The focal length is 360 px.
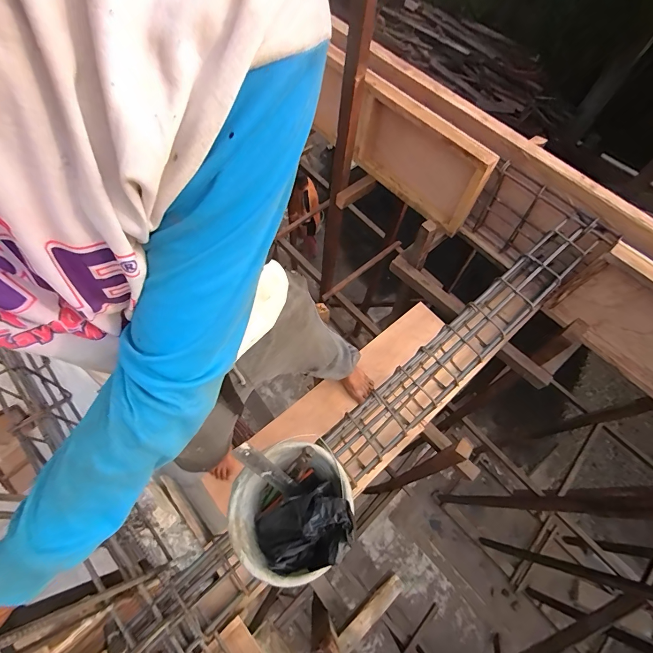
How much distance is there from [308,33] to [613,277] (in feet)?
4.695

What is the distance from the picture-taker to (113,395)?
0.281 metres

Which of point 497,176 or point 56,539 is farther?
point 497,176

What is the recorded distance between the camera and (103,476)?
284mm

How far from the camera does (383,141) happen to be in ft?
5.289

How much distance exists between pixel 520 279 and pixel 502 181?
437mm

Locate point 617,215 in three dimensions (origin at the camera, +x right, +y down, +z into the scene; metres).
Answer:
(0.988, -0.377, 1.209)

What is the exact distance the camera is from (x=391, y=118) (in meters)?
1.507

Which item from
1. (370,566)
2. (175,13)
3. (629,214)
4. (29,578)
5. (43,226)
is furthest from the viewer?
(370,566)

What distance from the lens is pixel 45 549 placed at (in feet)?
0.948

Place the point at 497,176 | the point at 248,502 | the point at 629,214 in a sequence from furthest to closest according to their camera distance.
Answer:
the point at 497,176 → the point at 629,214 → the point at 248,502

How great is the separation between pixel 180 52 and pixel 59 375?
132.9cm

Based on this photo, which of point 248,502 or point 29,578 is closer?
point 29,578

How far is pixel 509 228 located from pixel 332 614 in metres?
1.530

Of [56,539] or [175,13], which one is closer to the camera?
[175,13]

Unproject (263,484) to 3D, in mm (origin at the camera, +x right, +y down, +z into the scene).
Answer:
(-145, 365, 821)

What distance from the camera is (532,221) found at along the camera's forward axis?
4.562 feet

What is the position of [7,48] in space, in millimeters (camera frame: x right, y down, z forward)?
(-120, -105, 134)

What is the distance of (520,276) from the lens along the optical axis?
155.8cm

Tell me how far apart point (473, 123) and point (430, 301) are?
71.6 centimetres

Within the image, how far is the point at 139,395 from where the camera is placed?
27.4 centimetres

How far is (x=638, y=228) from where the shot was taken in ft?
3.906

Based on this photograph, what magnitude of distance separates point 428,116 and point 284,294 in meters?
1.175
